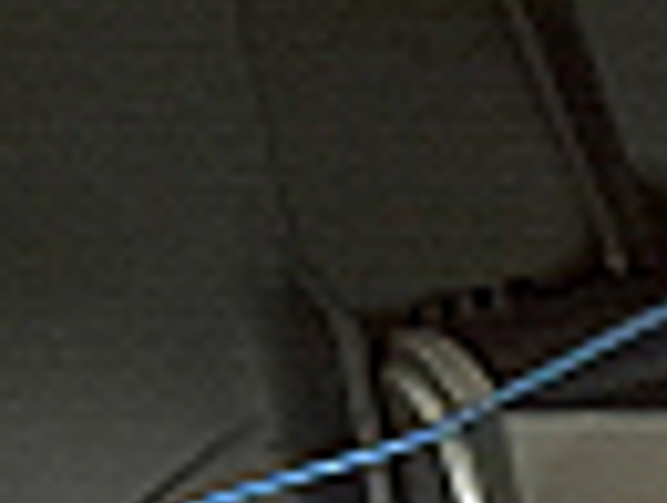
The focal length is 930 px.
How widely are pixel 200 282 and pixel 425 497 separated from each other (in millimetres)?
133

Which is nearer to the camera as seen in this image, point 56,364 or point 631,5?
point 56,364

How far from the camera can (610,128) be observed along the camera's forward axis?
0.52 metres

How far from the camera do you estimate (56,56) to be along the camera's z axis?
1.386 feet

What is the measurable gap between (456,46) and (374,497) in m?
0.27

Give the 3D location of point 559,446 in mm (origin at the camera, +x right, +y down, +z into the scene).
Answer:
(72, 64, 327)

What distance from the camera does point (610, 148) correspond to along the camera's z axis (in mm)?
521

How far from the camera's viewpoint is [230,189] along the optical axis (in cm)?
43.4

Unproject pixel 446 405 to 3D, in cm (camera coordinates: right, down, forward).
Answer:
(4.1, 5.8, 36.5)

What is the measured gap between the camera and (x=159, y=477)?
397 millimetres

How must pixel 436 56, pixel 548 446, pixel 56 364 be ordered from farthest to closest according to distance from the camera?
pixel 436 56 → pixel 56 364 → pixel 548 446

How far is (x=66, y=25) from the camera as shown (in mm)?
426

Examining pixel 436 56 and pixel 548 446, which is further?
pixel 436 56

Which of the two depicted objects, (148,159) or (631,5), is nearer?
(148,159)

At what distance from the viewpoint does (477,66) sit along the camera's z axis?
0.54m

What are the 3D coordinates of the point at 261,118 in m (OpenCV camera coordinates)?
(-0.035, -0.064, 0.445)

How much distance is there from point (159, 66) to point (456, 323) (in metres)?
0.18

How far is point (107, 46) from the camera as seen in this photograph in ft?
1.41

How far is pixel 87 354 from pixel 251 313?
0.249 feet

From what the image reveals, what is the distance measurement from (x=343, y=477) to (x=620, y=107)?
0.823 feet

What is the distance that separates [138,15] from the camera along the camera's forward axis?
0.44 m

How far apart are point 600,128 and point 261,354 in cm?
23.0

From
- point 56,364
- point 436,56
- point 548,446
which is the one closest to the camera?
point 548,446
